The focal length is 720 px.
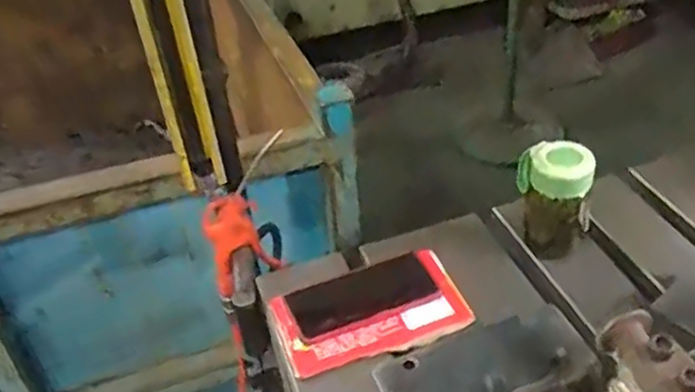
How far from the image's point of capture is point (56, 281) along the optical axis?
116.8 cm

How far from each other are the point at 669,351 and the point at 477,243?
0.367 metres

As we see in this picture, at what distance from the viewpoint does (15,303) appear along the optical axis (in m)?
1.183

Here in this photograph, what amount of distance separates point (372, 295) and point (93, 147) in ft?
4.886

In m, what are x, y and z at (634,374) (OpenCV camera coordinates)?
(0.206, 0.128, 0.518)

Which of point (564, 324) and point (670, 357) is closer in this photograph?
point (670, 357)

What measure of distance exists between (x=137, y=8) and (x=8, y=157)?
4.955 feet

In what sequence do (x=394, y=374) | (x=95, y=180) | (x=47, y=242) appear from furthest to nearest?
(x=47, y=242) → (x=95, y=180) → (x=394, y=374)

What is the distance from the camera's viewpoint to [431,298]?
2.571ft

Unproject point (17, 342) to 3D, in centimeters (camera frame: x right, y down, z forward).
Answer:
(-56.0, 24.8, 122.1)

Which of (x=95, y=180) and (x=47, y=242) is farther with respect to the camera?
(x=47, y=242)

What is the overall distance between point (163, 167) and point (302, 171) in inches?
8.53

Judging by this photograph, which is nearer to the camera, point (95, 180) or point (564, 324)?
point (564, 324)

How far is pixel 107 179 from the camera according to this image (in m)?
0.982

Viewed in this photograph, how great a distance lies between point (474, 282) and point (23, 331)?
79.1 centimetres

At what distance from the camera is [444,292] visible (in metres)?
0.816

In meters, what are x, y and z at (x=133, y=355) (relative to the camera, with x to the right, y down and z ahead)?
(-0.381, 0.284, 1.281)

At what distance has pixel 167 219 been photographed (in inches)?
44.11

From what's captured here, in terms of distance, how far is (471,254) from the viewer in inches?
34.07

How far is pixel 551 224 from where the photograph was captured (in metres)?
0.828

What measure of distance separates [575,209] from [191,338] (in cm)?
75.2

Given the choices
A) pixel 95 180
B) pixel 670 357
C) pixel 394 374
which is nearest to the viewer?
pixel 670 357

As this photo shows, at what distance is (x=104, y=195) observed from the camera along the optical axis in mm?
1007
